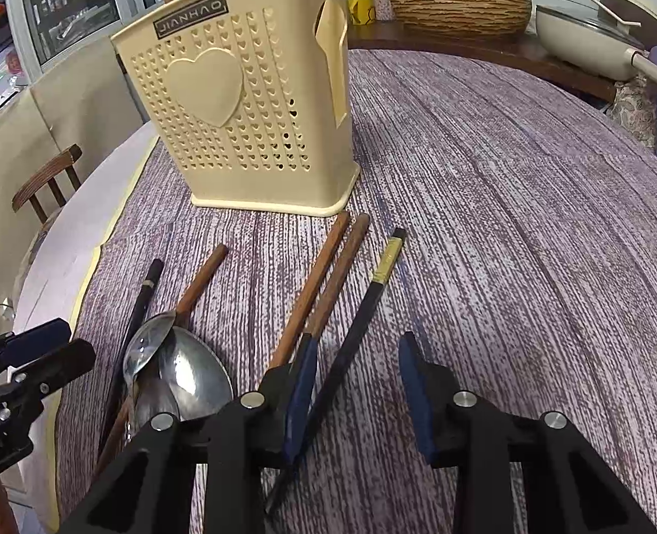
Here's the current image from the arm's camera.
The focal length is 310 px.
(1) The spot at pixel (460,236) is further than the spot at pixel (490,410) by how much (m)?
Solution: 0.105 m
(2) What's the distance to the spot at pixel (217,391) from the camera position (m)?
Solution: 0.129 m
(3) Which one is more in the foreground, the spot at pixel (411,267) or the spot at pixel (230,202)?
Solution: the spot at pixel (411,267)
(4) In this picture, how far from the camera is the spot at pixel (590,199) (m)?
Solution: 0.173 m
